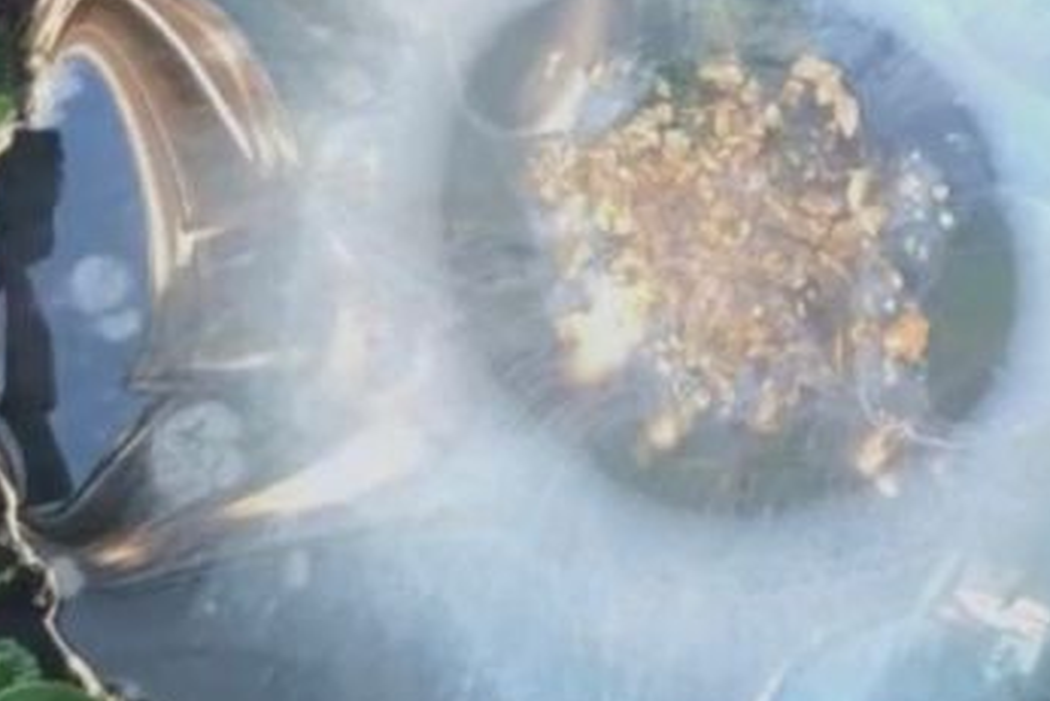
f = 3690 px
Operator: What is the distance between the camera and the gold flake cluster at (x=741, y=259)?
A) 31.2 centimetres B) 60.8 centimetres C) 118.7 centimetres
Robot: B
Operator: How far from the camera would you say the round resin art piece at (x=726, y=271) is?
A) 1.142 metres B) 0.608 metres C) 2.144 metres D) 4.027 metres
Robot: B
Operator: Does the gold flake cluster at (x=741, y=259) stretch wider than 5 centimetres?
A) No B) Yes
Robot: B
